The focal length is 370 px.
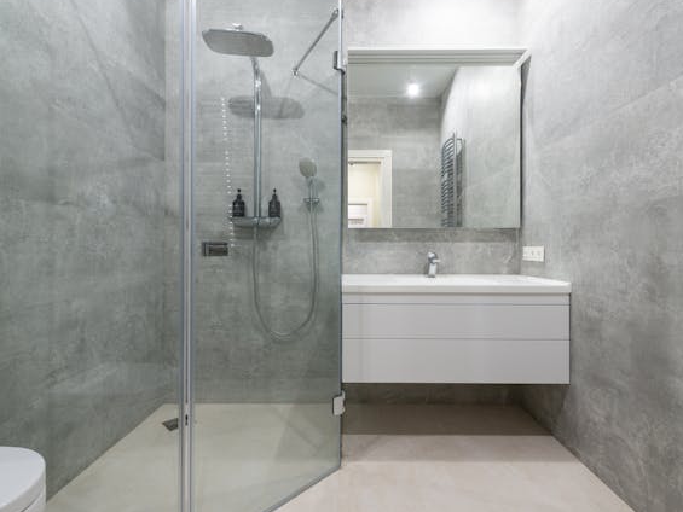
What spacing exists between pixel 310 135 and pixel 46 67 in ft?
2.73

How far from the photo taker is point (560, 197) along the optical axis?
170cm

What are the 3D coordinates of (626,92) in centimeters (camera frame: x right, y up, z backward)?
(102, 59, -129)

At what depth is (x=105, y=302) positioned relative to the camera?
1.09 m

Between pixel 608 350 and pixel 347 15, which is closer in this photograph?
pixel 608 350

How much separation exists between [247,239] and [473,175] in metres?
1.38

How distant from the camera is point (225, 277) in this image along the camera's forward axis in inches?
46.2

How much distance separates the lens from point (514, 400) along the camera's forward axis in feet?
7.10

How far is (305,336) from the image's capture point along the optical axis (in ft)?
4.75

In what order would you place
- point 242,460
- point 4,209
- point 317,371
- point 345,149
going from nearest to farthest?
point 4,209
point 242,460
point 317,371
point 345,149

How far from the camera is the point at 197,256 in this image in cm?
110

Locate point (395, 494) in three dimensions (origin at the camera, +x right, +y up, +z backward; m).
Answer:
(0.20, -0.89, -1.40)

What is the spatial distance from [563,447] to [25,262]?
86.7 inches

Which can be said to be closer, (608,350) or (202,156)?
(202,156)

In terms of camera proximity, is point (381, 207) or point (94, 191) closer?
point (94, 191)

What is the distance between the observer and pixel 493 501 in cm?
136

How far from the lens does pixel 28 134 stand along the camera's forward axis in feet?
3.54

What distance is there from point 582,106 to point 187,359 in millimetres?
1791

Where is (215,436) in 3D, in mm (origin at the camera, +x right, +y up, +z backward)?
(-389, -558, -1164)

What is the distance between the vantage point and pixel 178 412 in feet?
3.51

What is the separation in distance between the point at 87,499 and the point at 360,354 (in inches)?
38.7

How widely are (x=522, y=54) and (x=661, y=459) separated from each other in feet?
6.31

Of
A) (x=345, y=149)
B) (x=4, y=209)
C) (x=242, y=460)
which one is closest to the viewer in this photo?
(x=4, y=209)
